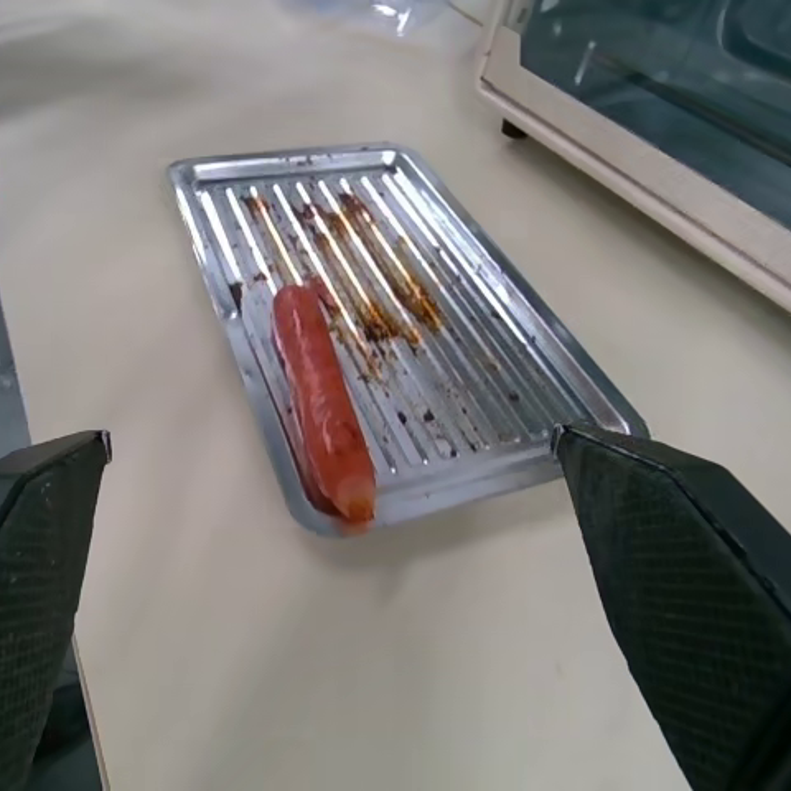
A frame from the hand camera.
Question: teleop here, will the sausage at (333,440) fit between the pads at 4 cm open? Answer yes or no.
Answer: yes

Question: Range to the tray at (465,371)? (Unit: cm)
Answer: 26.0

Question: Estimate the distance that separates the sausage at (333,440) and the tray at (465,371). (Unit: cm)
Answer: 7.9

